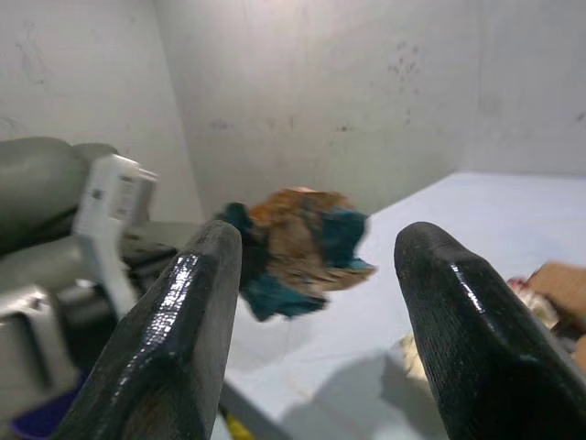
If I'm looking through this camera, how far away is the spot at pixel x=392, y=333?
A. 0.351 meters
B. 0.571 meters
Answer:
A
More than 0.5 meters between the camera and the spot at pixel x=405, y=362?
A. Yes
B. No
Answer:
B
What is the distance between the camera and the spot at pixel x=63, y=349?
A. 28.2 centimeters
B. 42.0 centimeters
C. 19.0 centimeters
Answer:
C
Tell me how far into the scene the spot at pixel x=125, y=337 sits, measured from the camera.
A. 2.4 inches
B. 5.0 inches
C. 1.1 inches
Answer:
A
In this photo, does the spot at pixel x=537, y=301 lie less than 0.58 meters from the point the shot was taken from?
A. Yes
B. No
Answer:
A
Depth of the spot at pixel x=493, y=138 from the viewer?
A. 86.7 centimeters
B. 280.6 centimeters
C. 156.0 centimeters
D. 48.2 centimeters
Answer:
A
